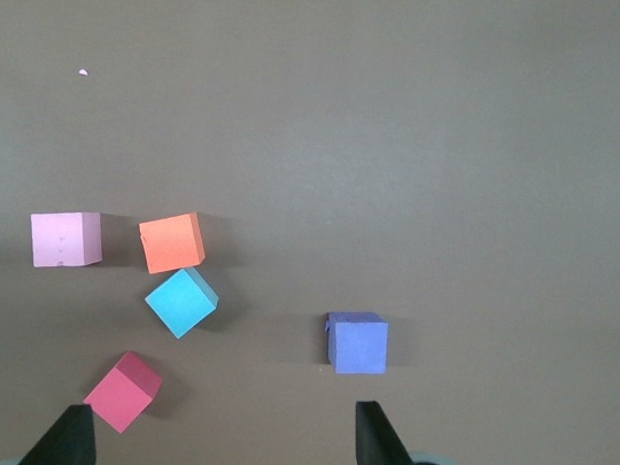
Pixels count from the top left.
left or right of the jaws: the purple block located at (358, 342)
Easy: right.
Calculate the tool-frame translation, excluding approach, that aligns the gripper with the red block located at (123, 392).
The in-plane displacement from the gripper axis to the red block located at (123, 392) amounts to 0.142 meters left and 0.154 meters down.
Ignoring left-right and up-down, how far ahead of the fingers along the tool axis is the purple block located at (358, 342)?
0.340 meters more.
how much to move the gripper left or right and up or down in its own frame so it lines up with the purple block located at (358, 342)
Aligning the claw with the purple block located at (358, 342) in the gripper's own frame takes 0.134 meters right and 0.092 meters down.
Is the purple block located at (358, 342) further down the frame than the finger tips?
No.
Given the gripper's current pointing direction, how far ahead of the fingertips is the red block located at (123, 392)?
The red block located at (123, 392): 0.347 meters.
